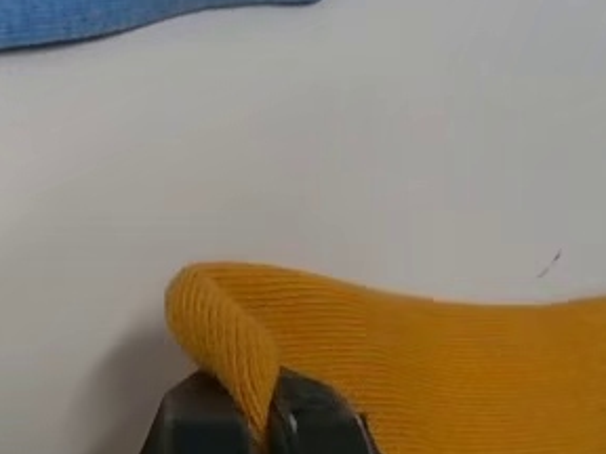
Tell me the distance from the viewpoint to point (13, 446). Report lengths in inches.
4.1 in

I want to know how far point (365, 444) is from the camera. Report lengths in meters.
0.074 m

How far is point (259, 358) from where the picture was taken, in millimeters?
88 mm

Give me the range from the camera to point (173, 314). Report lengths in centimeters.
10.3 cm

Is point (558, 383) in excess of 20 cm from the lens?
Nope

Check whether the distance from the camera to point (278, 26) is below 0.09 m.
Nope

